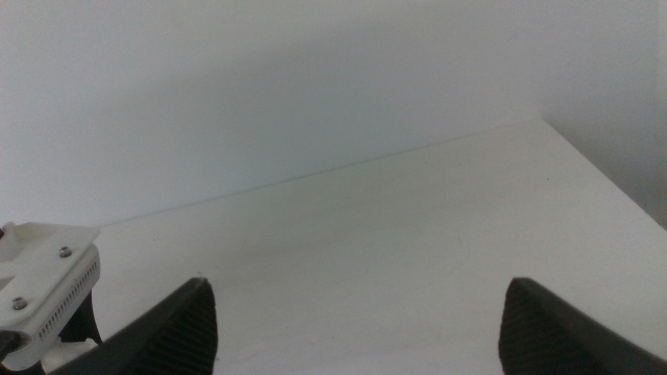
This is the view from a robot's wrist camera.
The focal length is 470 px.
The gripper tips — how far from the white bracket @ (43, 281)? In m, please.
About 0.235m straight-line.
